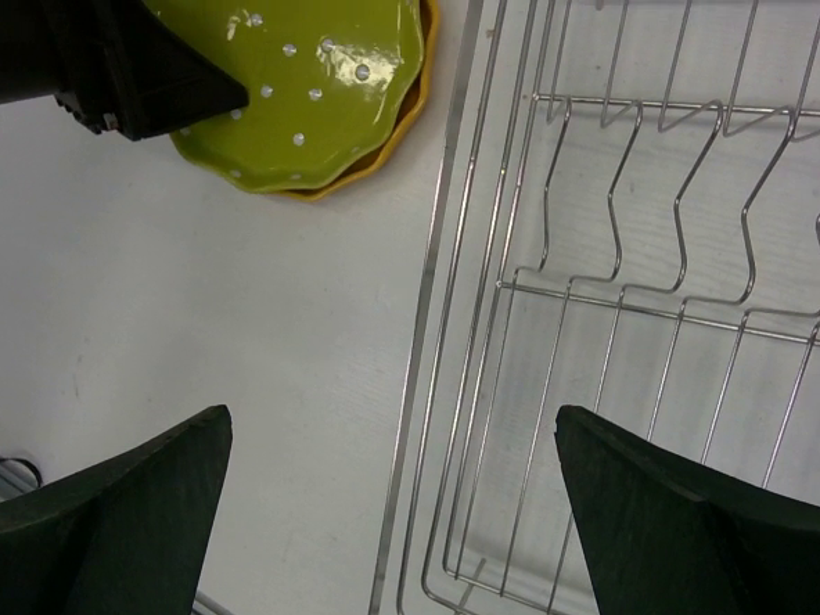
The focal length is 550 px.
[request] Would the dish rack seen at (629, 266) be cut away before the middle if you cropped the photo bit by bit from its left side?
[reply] No
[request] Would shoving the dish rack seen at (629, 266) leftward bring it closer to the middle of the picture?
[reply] Yes
